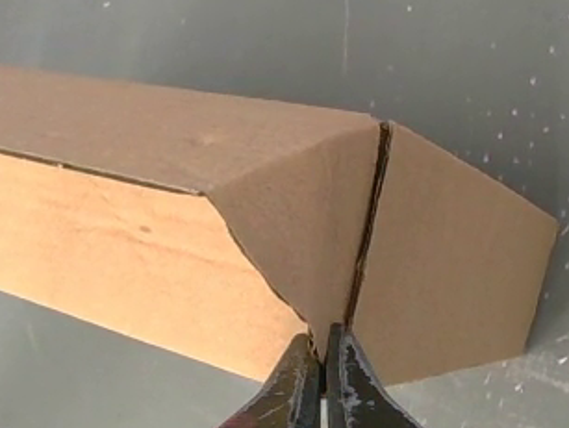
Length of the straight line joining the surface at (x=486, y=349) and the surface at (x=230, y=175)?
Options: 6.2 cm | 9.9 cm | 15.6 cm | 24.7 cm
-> 15.6 cm
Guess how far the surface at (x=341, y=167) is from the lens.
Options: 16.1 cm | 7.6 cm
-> 16.1 cm
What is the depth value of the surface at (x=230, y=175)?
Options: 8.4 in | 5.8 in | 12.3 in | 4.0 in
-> 5.8 in
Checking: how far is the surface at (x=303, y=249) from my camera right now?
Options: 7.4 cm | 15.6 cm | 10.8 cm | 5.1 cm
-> 15.6 cm
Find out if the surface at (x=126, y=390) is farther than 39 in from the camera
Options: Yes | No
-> No
